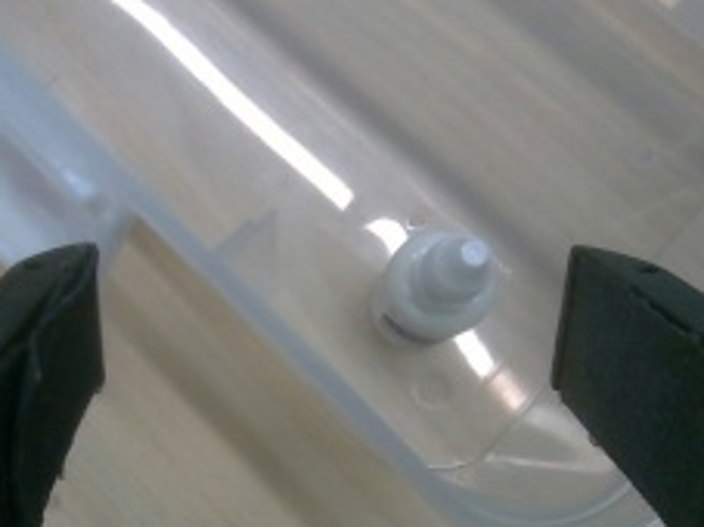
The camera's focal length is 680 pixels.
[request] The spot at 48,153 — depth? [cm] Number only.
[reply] 14.3
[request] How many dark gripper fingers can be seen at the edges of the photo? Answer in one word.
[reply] Two
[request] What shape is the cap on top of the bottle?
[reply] A tapered cone
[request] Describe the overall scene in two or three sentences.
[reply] A small pale bottle with a pointed cap stands inside a clear plastic container, which rests on a light wood-grain surface. Bright streaks of light reflect off the plastic. Dark gripper fingers reach in from the left and right sides of the view.
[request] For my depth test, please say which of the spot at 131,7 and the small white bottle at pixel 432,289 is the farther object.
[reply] spot at 131,7
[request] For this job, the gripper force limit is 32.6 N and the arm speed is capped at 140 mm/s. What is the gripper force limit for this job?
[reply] 32.6 N
